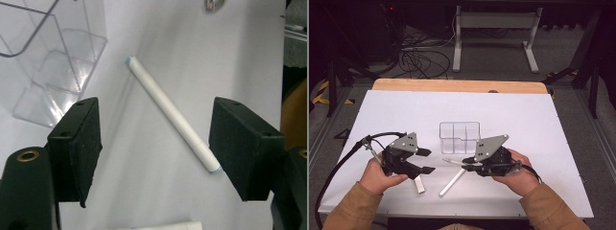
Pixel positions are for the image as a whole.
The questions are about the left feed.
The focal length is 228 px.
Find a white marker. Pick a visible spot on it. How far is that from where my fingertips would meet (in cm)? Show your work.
Where the fingertips would meet: pixel (160, 129), depth ≈ 11.2 cm
White marker: pixel (172, 111), depth ≈ 22.0 cm
Forward = object depth - fingertip depth = 22.0 - 11.2 = 10.8 cm
Right of the fingertips ≈ 2.1 cm
Down from the fingertips ≈ -1.6 cm
Straight-line distance = sqrt(forward^2 + right^2 + down^2) = sqrt(10.8^2 + 2.1^2 + (-1.6)^2) = 11.1 cm
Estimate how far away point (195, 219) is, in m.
0.187
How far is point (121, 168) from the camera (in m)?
0.204
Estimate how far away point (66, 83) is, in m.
0.195
